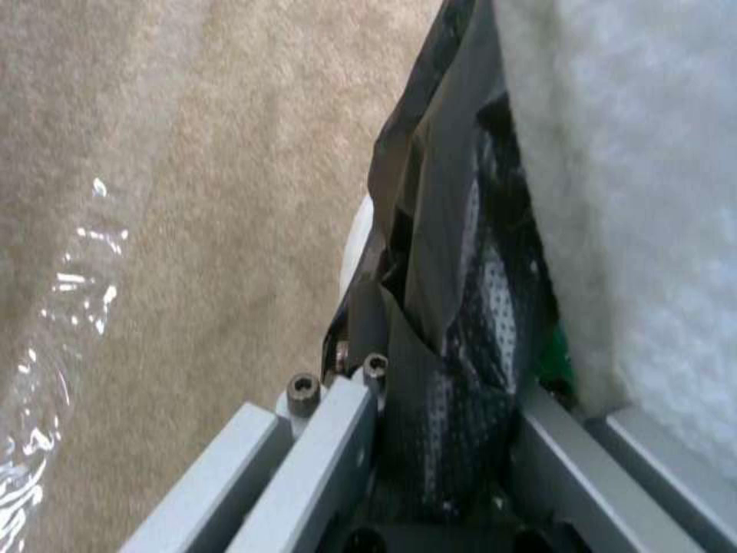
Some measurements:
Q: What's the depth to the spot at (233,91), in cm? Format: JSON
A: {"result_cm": 46}
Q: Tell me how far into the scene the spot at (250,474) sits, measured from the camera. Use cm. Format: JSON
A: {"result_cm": 7}
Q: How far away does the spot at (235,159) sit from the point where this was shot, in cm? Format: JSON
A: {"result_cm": 43}
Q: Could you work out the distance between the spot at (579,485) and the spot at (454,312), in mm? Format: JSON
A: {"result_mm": 31}
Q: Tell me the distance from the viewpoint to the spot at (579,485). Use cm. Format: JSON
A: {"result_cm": 6}
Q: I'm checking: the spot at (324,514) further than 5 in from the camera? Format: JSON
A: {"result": false}
